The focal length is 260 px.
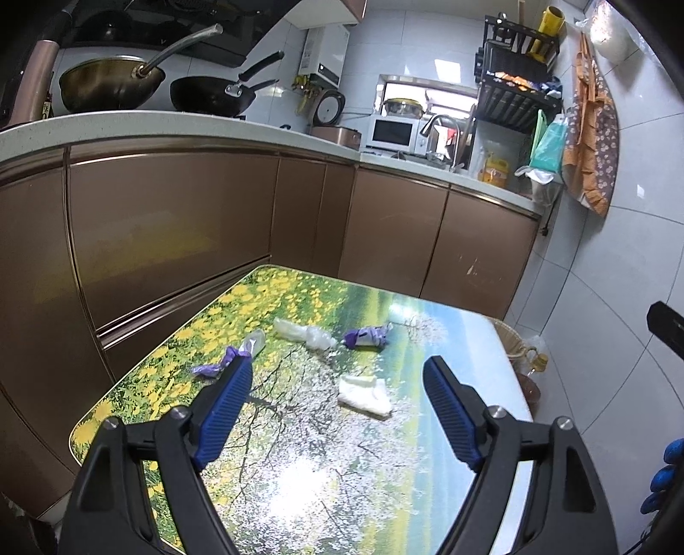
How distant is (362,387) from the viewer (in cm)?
32.4

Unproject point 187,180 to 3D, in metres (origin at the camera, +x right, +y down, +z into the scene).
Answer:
(-0.307, -0.216, 0.435)

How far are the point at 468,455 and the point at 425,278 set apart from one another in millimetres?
1237

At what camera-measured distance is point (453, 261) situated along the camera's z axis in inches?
45.08

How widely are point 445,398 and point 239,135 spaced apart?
62.7 cm

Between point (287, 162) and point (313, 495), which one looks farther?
point (287, 162)

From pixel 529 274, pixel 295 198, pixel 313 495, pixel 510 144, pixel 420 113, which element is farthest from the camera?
pixel 420 113

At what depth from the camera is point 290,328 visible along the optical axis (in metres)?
0.399

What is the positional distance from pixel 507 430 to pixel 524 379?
93.1 cm

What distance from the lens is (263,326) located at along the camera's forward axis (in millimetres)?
428

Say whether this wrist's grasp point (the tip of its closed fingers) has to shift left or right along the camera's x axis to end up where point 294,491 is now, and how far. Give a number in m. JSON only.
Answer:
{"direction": "left", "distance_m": 0.042}

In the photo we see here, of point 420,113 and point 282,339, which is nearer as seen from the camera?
point 282,339

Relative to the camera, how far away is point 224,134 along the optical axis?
46.0cm

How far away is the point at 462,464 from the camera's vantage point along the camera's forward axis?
0.232 metres

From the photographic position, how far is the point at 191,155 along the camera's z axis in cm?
41.8

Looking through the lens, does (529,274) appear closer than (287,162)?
No

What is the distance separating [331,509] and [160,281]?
1.677ft

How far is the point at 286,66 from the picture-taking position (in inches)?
44.38

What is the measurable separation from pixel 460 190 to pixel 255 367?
42.88 inches

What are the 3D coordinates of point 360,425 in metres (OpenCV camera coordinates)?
(0.025, 0.165, 0.282)

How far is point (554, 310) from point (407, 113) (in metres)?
1.491

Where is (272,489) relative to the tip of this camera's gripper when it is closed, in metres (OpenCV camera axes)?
(-0.063, 0.160, 0.060)

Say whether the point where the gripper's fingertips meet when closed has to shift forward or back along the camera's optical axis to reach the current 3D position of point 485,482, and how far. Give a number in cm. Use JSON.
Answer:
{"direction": "back", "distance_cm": 8.7}

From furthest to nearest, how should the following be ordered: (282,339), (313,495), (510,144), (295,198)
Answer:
1. (510,144)
2. (295,198)
3. (282,339)
4. (313,495)

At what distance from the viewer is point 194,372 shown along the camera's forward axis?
0.938 feet

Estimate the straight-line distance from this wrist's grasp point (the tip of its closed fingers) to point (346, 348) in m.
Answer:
0.290

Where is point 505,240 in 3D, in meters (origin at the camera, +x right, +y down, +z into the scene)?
(0.754, -0.210, 1.002)
